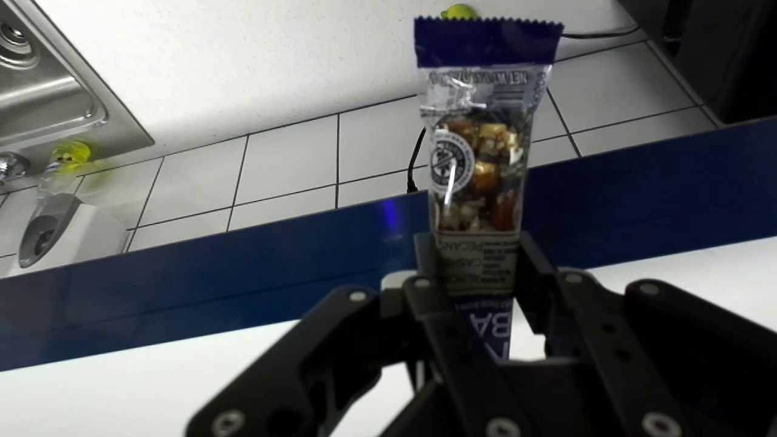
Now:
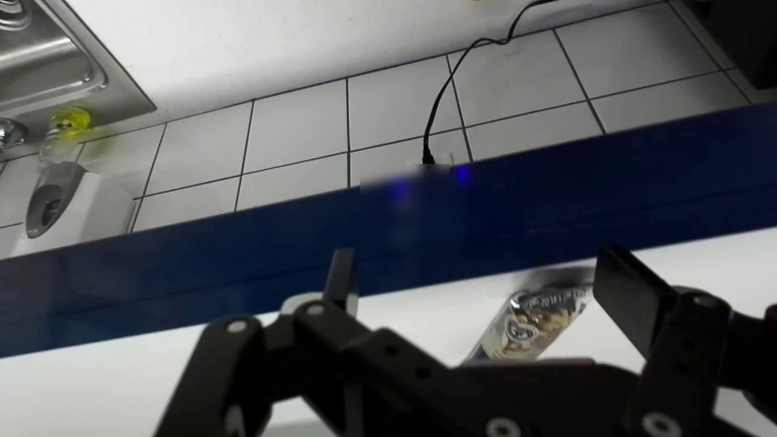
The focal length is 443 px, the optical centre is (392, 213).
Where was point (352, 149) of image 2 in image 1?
[340, 182]
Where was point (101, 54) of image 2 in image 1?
[102, 92]
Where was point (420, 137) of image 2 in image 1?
[404, 170]
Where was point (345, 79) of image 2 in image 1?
[336, 114]
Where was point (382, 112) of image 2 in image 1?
[370, 146]
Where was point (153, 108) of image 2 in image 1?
[151, 142]
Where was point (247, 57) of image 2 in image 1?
[242, 94]
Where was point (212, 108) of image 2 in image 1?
[208, 142]
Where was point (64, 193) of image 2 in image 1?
[58, 223]
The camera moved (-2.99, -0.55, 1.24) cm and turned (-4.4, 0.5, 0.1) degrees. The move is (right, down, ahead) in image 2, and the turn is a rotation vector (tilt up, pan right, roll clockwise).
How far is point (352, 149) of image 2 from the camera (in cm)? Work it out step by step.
Same point in image 1: (340, 182)
Lens distortion: small
Without the rotation = (340, 182) rotated by (4.4, -0.5, -0.1) degrees = (336, 148)
Parallax in x = 336 − 352 = -16 px
Pixels from centre = 336 − 392 = -56 px
Depth = (focal length × move right − pixels from centre × move ahead) / parallax = (443 × (-2.99) − (-56) × 1.24) / (-16) = (-1324.57 − (-69.44)) / (-16) = -1255.13 / (-16) = 78.4 cm
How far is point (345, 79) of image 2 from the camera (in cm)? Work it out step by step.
Same point in image 1: (336, 114)
Lens distortion: small
Without the rotation = (336, 114) rotated by (4.4, -0.5, -0.1) degrees = (331, 78)
Parallax in x = 331 − 345 = -14 px
Pixels from centre = 331 − 392 = -61 px
Depth = (focal length × move right − pixels from centre × move ahead) / parallax = (443 × (-2.99) − (-61) × 1.24) / (-14) = (-1324.57 − (-75.64)) / (-14) = -1248.93 / (-14) = 89.2 cm
